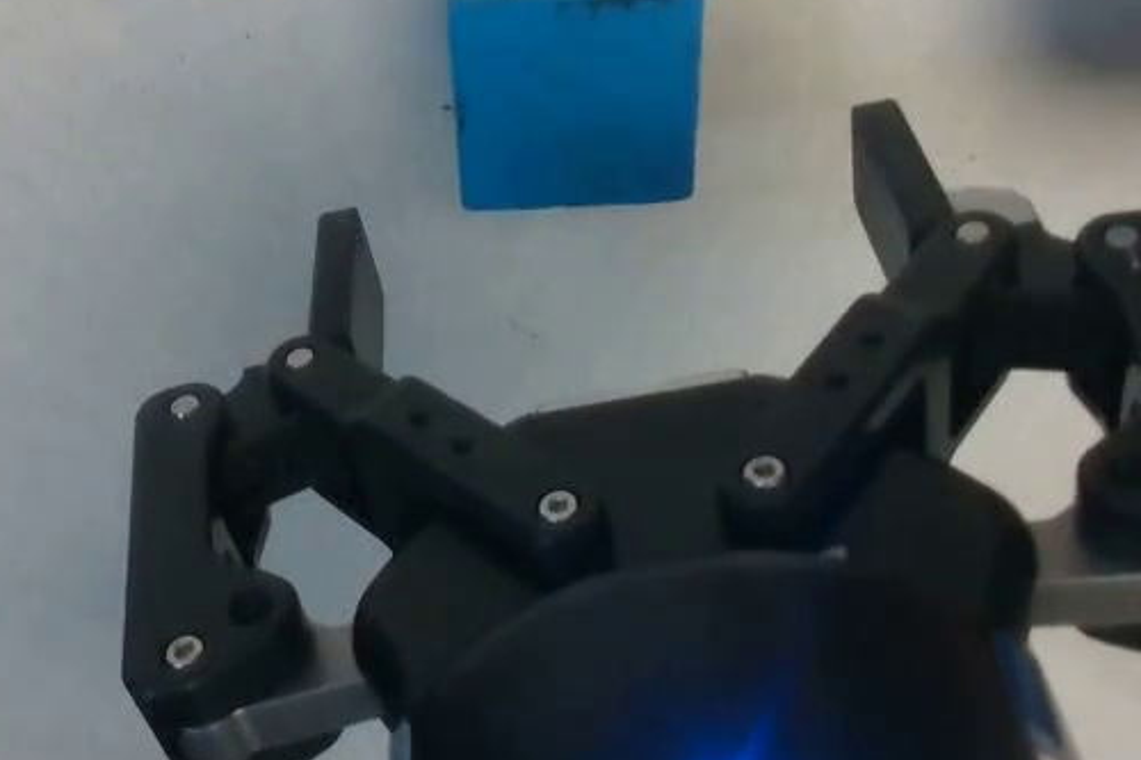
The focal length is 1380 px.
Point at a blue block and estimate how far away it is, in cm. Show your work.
Position in the image: (576, 42)
Edges: (448, 51), (701, 40)
Span in pixels = √((701 − 448)² + (51 − 40)²) = 253 px
Real span ≈ 4.9 cm
Distance = focal length × real span ÷ span in pixels = 1380 × 4.9 ÷ 253 = 26.7 cm
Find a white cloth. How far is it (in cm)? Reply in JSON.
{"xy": [26, 78], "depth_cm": 34.2}
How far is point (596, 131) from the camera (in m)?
0.283
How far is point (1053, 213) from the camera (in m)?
0.349
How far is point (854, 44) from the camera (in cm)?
32.2
